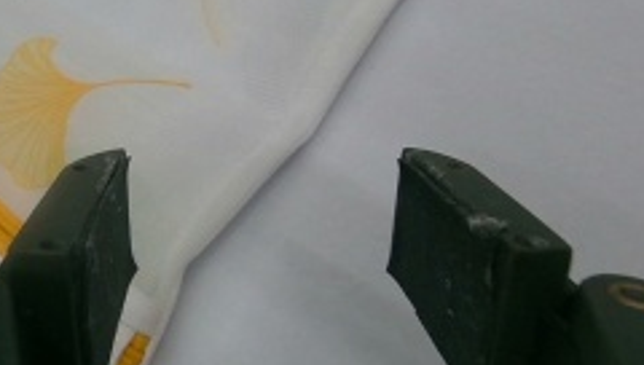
[request] Point (100, 363) is how far from the camera? Roughly is fine.
[reply] Around 8 cm.
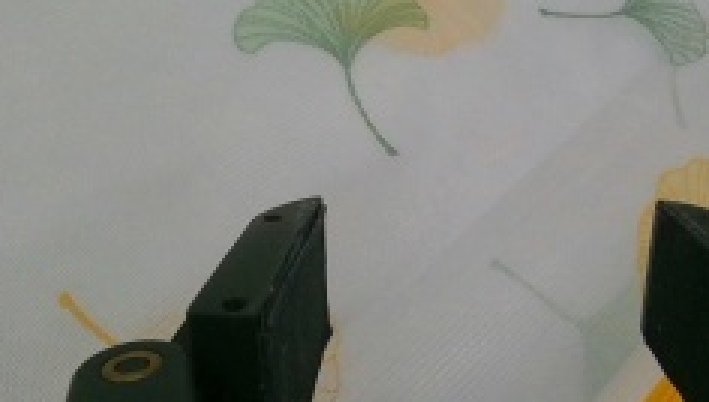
[request] Point (250, 52) is how far from the camera? Roughly is fine.
[reply] Around 18 cm.
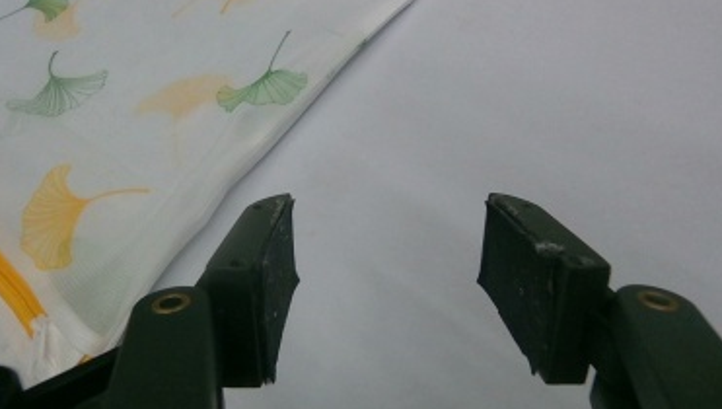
[request] Point (619, 51) is how far from the camera? Roughly is fine.
[reply] Around 20 cm.
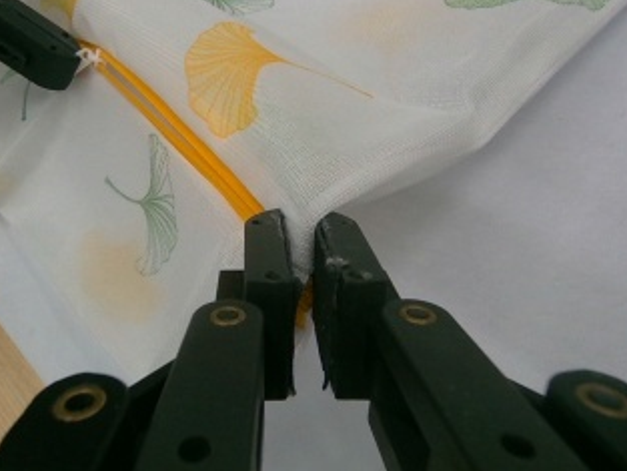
[request] Point (111, 349) is how far from the camera? Roughly is fine.
[reply] Around 17 cm.
